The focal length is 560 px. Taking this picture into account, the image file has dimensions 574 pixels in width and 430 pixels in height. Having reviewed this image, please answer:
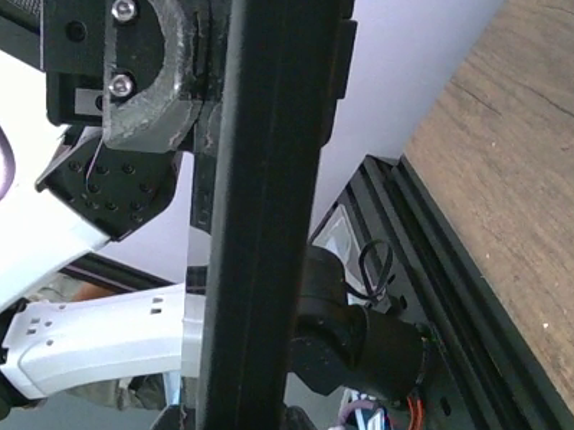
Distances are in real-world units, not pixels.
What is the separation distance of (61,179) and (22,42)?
0.08m

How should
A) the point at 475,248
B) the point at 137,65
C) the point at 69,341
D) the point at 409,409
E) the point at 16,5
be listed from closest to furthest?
the point at 137,65 → the point at 16,5 → the point at 69,341 → the point at 409,409 → the point at 475,248

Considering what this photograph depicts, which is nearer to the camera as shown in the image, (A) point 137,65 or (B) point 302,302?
(A) point 137,65

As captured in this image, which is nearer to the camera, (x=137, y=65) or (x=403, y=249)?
(x=137, y=65)

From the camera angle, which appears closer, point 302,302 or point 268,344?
point 268,344

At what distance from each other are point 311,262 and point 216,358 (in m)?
0.33

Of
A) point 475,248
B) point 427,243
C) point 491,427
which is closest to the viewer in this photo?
point 491,427

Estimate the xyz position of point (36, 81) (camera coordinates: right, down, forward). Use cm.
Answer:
(-27.2, -14.6, 58.8)

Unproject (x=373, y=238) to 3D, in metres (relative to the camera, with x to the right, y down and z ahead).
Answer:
(0.087, 0.024, 0.589)

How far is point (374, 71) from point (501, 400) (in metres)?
0.39

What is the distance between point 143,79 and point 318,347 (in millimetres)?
258

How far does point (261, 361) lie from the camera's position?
73mm

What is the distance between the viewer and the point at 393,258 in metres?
0.53

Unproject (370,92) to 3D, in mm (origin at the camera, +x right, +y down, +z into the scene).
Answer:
(93, -138, 654)

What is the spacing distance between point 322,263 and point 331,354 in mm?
63

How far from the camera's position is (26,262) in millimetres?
336

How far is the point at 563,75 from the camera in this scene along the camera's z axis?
43.6 cm

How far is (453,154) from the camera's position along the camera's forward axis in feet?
1.72

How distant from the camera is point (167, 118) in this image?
12.8 cm

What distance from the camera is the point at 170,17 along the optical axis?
0.371 feet

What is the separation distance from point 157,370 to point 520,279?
0.852 feet

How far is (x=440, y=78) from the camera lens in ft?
2.14

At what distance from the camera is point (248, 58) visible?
0.06 metres
